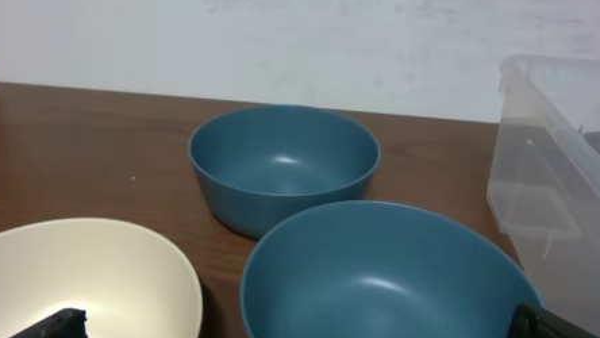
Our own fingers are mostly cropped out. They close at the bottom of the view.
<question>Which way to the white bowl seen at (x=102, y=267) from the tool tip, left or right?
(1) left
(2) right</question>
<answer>(1)</answer>
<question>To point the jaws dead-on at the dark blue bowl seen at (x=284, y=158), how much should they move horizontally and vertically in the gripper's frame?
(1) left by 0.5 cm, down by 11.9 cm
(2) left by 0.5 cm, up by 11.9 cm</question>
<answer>(1)</answer>
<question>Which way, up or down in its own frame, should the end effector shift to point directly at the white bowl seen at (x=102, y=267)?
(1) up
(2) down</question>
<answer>(2)</answer>
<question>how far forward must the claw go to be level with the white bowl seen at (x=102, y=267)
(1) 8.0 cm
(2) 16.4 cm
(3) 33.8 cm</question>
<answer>(2)</answer>
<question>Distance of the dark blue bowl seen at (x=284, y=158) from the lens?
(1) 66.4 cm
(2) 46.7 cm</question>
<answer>(2)</answer>
